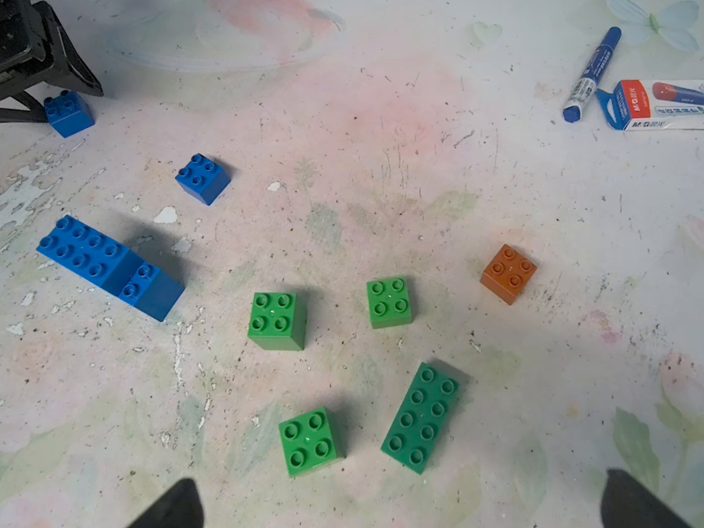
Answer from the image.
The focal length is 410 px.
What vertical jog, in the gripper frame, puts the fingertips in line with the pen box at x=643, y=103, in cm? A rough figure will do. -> 3 cm up.
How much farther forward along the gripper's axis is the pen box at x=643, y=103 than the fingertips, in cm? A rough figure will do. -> 35 cm.
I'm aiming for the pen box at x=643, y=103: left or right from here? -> Right.
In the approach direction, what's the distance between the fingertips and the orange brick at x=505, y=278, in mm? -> 220 mm.
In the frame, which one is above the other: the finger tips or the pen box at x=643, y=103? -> The pen box at x=643, y=103.
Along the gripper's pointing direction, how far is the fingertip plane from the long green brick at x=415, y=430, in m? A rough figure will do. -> 0.14 m.
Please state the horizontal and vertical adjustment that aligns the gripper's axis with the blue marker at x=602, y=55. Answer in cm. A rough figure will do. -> 21 cm right, then 7 cm up.
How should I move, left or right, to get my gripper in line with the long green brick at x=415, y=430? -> Right.
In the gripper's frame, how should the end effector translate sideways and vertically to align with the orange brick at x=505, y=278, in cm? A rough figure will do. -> 9 cm right, then 7 cm down.
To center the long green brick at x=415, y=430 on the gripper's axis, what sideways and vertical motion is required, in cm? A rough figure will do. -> 2 cm right, then 14 cm down.
